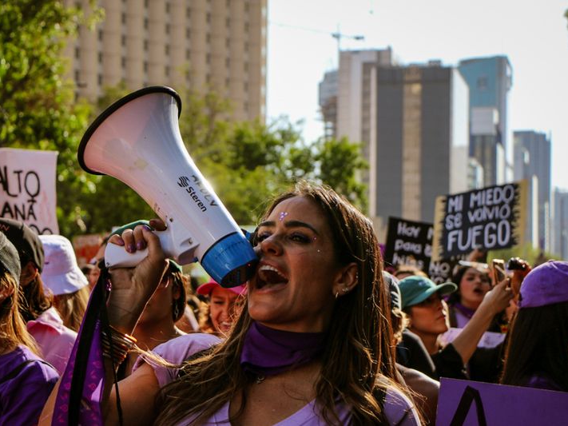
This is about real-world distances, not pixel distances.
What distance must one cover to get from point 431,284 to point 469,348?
1.75ft

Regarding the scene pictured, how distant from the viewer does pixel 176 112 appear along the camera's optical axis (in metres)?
2.59

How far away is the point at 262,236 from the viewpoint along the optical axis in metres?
2.56

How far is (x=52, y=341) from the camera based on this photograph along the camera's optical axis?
3808 mm

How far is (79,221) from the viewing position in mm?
12466

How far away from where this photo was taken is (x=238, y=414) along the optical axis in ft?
7.87

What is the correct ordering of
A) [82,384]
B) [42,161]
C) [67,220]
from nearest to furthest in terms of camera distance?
1. [82,384]
2. [42,161]
3. [67,220]

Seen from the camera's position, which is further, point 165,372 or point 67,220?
point 67,220

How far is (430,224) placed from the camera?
378 inches

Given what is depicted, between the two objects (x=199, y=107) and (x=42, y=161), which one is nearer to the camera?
(x=42, y=161)

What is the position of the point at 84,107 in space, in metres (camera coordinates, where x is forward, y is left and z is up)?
(16.88, 3.69, 1.95)

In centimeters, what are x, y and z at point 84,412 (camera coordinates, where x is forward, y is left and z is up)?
(229, 50, -50)

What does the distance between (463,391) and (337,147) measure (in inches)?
1679

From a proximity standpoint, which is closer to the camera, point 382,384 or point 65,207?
point 382,384

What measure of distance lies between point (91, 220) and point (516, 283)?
94.1 feet

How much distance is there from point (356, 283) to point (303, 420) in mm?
450

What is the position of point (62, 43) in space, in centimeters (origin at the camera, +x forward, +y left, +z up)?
(1524, 370, 283)

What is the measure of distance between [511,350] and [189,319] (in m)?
2.72

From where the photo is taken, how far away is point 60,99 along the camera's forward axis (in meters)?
13.8

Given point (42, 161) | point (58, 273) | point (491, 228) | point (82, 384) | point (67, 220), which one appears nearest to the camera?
point (82, 384)

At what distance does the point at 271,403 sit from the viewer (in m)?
2.42

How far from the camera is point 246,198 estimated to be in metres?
38.0

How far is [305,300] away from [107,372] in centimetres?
56
